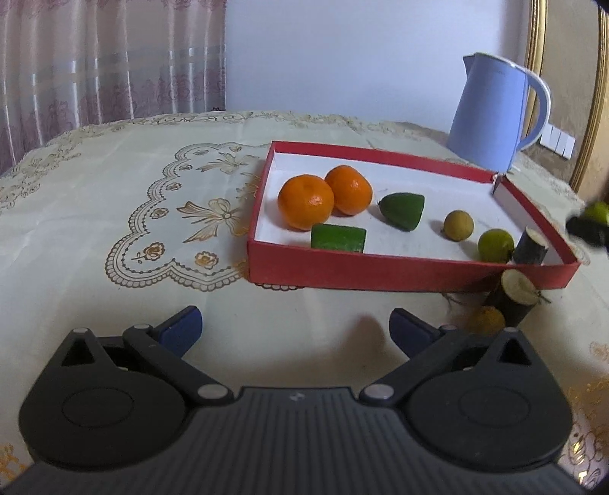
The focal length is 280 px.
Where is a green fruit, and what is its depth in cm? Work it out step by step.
Pixel: (402, 208)
Edge pixels: (395, 226), (404, 192)
Size in the image = √((404 − 395)² + (226 − 192)²) = 35 px
Real size ≈ 3.1 cm
Distance from the camera = focal length × real size / size in the image = 280 × 3.1 / 35 = 24.8 cm
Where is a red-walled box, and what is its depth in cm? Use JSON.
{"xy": [419, 260], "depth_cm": 16.2}
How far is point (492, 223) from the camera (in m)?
0.275
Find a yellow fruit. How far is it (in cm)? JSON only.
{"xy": [457, 222], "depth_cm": 22.8}
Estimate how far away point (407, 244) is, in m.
0.227
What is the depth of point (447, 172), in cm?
32.3
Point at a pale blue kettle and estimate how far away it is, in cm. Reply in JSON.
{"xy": [485, 134], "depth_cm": 43.1}
